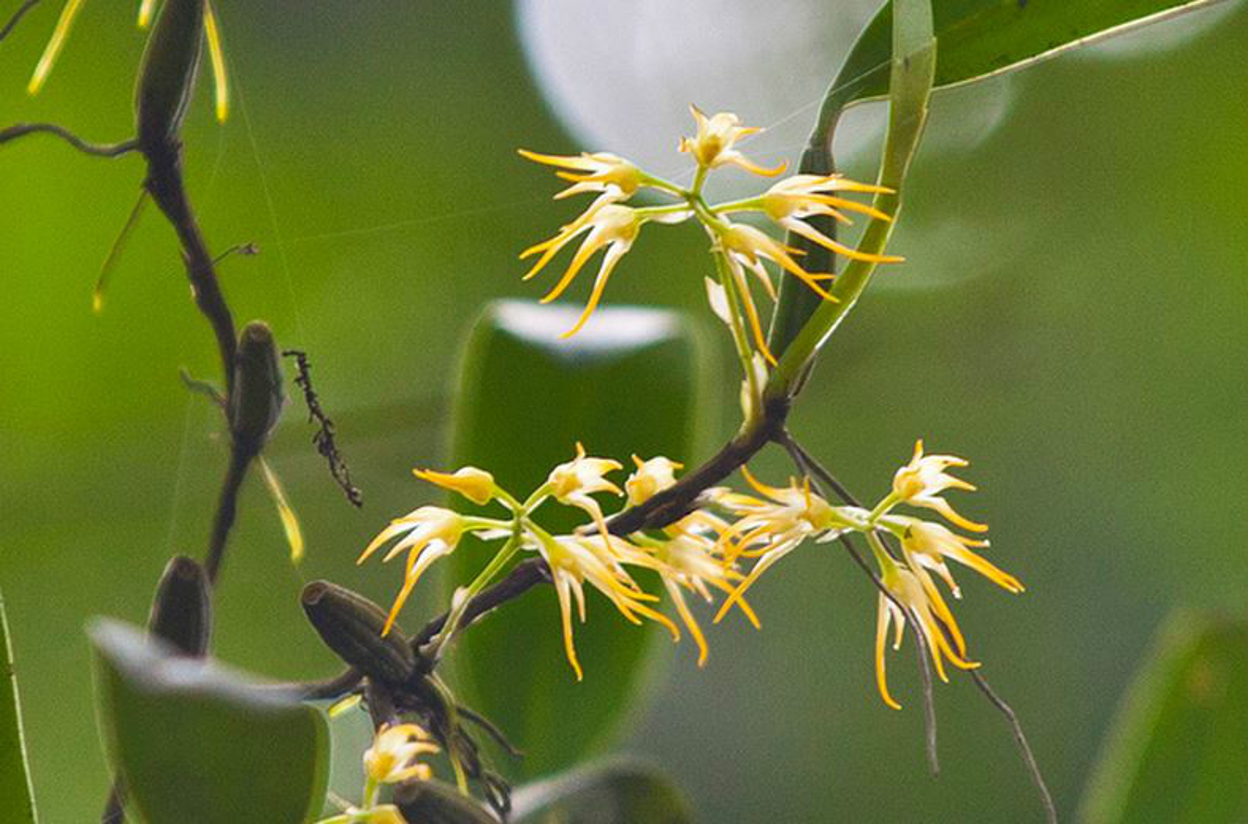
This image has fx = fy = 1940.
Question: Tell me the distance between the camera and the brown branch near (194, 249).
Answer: 17.6 cm

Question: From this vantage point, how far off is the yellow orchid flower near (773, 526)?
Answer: 16.5 cm

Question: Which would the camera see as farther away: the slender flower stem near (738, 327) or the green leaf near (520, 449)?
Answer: The green leaf

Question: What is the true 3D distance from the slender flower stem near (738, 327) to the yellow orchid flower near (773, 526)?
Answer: 1.8 cm

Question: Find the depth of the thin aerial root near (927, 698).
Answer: 16.6 cm

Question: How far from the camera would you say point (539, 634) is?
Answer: 22.0 cm

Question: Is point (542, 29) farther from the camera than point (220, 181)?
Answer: Yes

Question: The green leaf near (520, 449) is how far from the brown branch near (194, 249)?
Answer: 5.4 cm

